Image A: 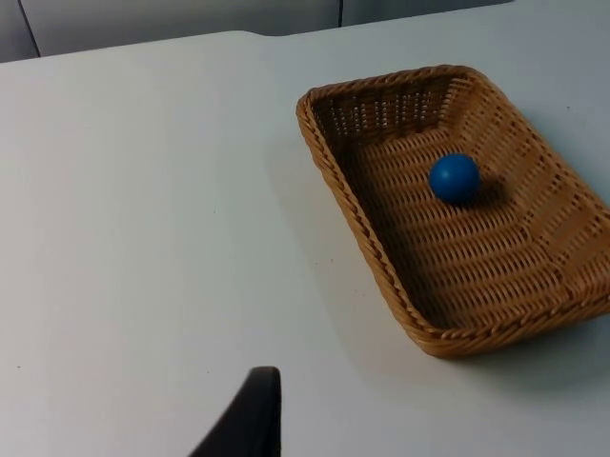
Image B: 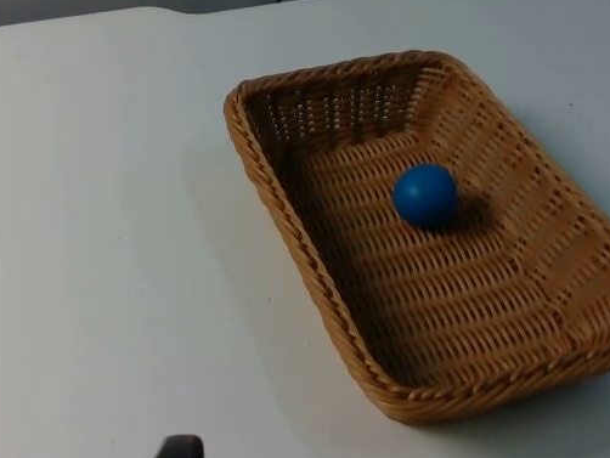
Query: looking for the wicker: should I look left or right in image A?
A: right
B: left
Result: A
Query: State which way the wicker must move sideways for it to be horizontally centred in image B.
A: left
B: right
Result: A
